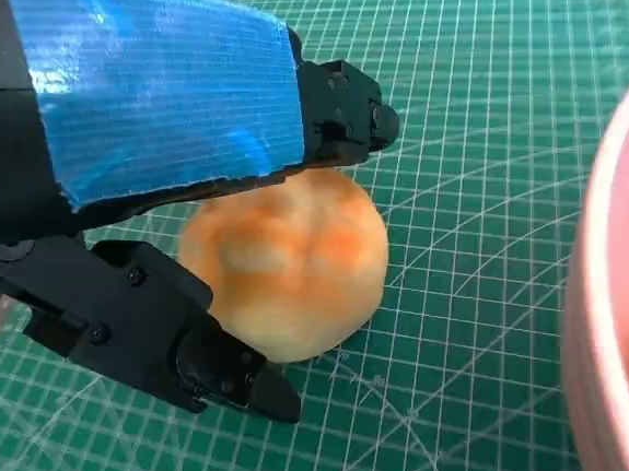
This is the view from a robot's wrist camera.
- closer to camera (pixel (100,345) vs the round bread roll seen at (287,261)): Pixel (100,345).
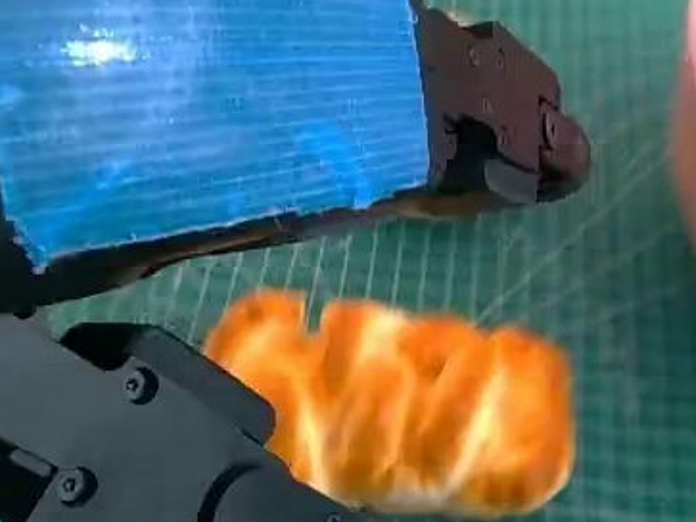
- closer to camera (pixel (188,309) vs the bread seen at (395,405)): The bread seen at (395,405).
